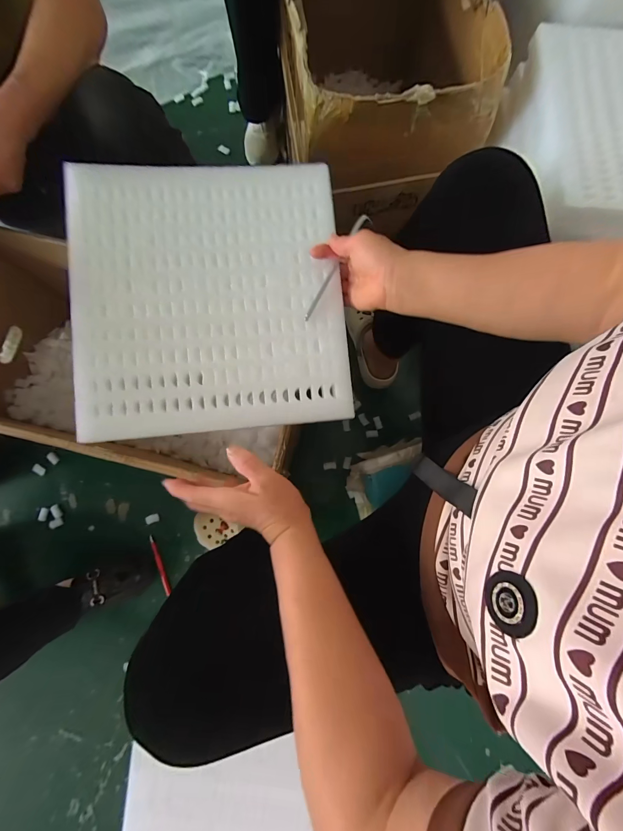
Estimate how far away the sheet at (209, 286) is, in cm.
40.8
